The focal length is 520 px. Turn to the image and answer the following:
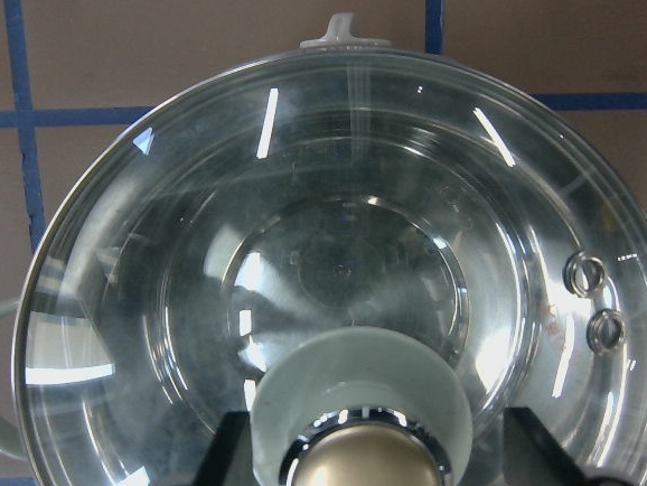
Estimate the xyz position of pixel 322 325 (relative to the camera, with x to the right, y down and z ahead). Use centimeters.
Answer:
(0.0, 4.1, 25.6)

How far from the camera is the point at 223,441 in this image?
5.20 inches

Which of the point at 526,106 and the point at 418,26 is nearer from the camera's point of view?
the point at 526,106

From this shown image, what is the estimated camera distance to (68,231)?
17.8 cm

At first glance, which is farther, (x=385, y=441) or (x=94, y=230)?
(x=94, y=230)

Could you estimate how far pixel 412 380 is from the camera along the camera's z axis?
0.507 ft

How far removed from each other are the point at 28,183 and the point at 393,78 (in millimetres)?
242

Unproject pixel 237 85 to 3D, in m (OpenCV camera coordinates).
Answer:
(-0.029, -0.053, 0.175)

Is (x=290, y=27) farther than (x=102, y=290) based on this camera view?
Yes

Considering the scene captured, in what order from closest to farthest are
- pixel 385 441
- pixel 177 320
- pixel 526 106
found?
pixel 385 441 → pixel 526 106 → pixel 177 320

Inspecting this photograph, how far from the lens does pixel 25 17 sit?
0.969 feet

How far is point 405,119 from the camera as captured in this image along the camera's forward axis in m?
0.193

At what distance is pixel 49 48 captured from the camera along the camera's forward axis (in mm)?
298

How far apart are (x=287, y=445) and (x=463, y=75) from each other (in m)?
0.130

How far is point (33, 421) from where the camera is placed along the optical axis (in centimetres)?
19.0

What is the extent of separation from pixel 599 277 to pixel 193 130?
159 millimetres

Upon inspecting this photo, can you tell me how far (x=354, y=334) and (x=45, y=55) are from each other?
0.845 ft

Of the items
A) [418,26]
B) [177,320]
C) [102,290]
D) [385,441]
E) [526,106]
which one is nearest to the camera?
[385,441]

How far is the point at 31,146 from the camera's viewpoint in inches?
12.15

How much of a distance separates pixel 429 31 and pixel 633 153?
5.62 inches

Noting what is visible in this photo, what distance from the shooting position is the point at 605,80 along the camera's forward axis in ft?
0.972

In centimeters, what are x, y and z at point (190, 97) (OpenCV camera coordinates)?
(-4.4, -4.8, 17.3)
